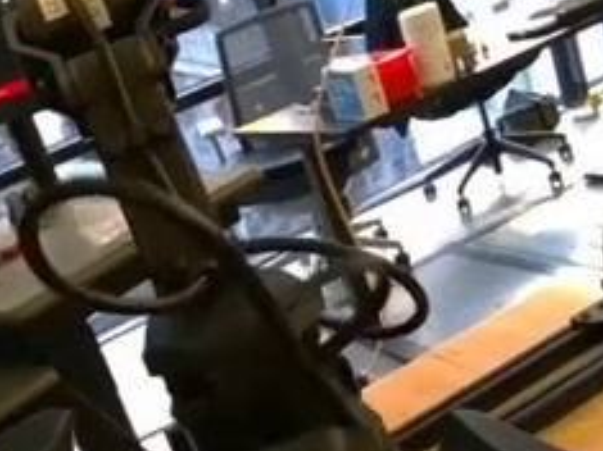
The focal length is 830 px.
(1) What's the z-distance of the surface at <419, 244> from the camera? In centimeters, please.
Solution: 356cm.
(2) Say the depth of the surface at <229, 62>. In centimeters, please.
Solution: 370cm.
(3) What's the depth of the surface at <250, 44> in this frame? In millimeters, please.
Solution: 3725mm.
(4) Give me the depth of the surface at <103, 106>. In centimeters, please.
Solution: 37cm.
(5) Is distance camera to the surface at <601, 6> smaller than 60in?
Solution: Nope.
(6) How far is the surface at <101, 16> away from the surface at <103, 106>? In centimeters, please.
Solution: 4cm.
